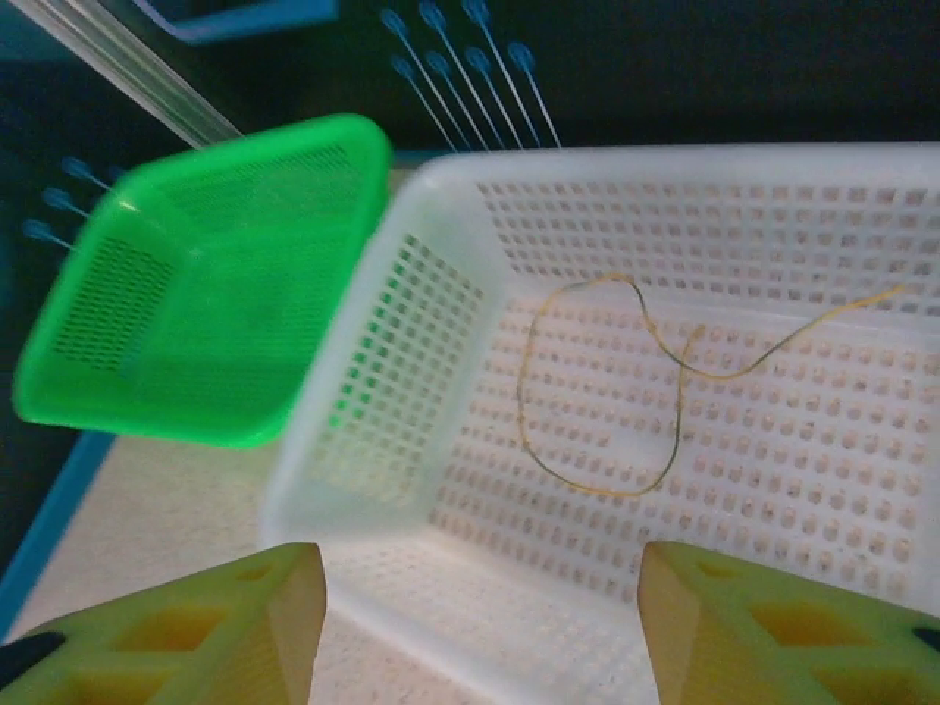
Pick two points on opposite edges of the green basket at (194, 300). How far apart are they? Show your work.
Physical size ~ 26.5 cm
Edge pixels: (133, 432), (272, 131)
Size in pixels = sqrt((272 - 133)**2 + (432 - 131)**2) = 332 px
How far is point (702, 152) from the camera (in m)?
0.280
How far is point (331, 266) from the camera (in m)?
0.523
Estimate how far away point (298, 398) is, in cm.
33.7
